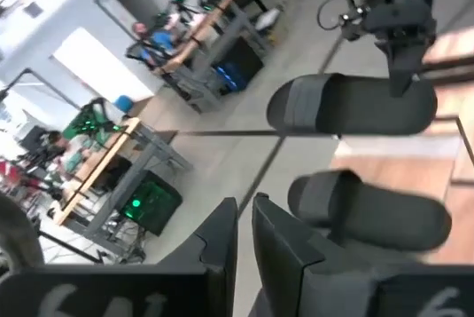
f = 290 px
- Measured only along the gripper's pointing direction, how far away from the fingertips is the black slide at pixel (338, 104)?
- About 35.9 cm.
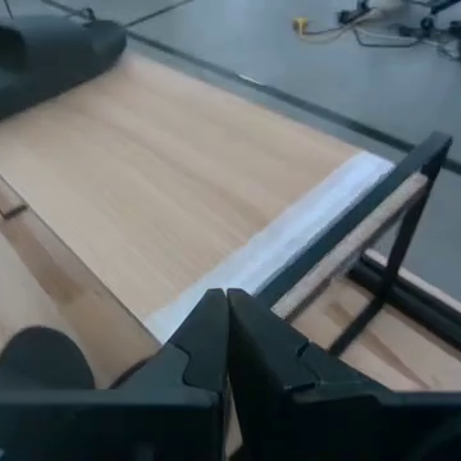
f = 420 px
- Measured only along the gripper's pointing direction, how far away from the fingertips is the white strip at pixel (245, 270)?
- About 11.4 cm.
